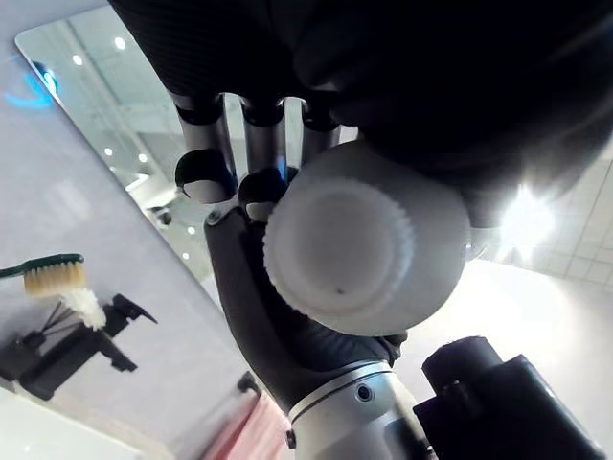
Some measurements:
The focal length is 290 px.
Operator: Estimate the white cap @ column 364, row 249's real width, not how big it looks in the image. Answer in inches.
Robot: Around 1.6 in
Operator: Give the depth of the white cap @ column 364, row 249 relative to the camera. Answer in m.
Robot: Around 0.073 m
